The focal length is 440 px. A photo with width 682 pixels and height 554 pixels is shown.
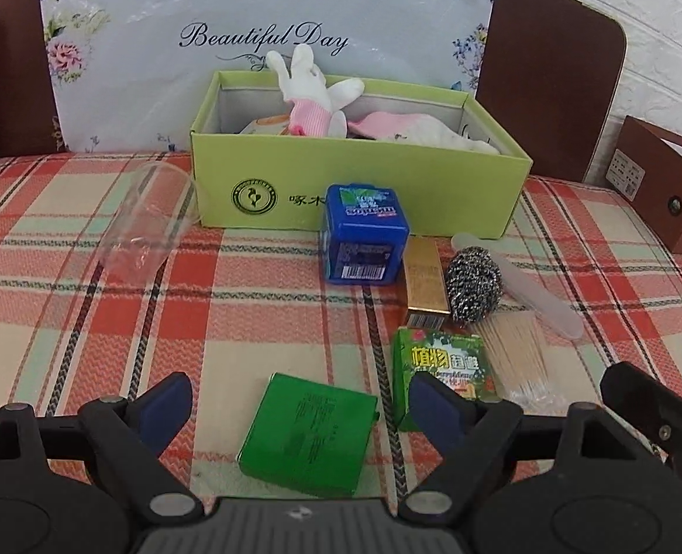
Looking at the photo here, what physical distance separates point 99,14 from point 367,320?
0.398m

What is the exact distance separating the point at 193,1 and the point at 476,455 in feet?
1.454

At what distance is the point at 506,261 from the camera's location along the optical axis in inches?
14.35

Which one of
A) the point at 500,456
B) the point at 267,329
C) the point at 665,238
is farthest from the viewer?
the point at 665,238

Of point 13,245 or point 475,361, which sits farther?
point 13,245

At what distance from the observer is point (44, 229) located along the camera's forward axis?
0.318 meters

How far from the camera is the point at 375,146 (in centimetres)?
31.1

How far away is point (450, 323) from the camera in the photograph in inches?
12.12

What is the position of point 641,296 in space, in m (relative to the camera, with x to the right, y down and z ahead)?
(0.315, 0.021, 0.373)

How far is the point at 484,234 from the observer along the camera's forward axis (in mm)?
386

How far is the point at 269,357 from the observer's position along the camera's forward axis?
0.267 meters

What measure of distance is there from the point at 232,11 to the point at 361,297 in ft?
1.004

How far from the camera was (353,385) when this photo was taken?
260 millimetres

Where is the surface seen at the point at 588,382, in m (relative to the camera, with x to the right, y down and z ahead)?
(0.192, 0.080, 0.288)

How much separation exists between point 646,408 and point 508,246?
28.4 cm

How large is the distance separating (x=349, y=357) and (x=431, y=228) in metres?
0.154

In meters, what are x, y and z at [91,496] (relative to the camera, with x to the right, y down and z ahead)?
(-0.039, 0.035, 0.054)

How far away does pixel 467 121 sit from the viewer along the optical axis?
0.446 meters

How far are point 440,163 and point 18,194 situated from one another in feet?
1.336

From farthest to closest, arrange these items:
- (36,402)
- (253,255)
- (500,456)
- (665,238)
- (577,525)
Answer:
(665,238), (253,255), (36,402), (500,456), (577,525)

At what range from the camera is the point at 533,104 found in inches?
18.39

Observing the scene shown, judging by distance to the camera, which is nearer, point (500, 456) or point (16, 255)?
point (500, 456)

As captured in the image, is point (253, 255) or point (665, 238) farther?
point (665, 238)
